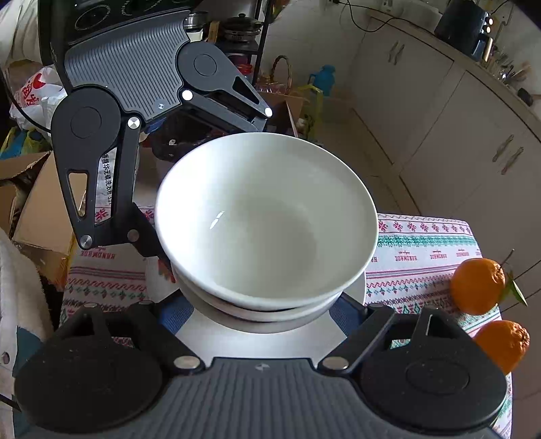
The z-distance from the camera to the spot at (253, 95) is 17.0 cm.
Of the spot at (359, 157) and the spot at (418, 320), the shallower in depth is the spot at (418, 320).
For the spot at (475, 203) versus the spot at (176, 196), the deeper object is the spot at (475, 203).
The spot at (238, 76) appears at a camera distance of 15.8 cm.
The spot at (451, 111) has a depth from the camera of 75.4 cm.
